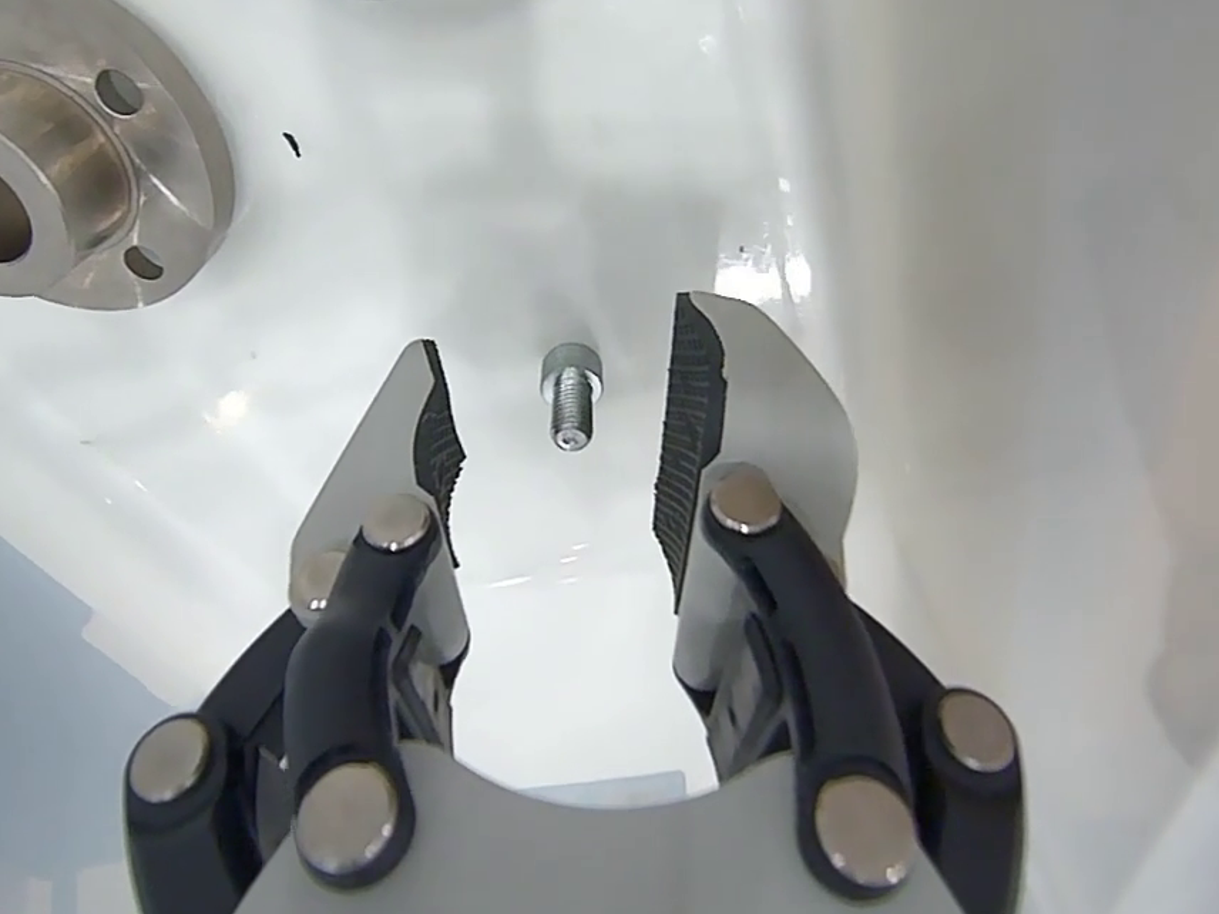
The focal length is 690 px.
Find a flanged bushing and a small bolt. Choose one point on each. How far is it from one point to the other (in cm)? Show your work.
Flanged bushing: at (43, 137), depth ≈ 9.2 cm
Small bolt: at (566, 399), depth ≈ 13.6 cm
Difference across the image ≈ 7.8 cm
Depth difference = 13.6 - 9.2 = 4.4 cm
Distance = √(difference across the image² + depth difference²) = √(7.8² + 4.4²) = 9.0 cm
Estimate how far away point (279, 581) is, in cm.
19.5
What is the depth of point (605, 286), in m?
0.131
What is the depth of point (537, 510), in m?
0.173
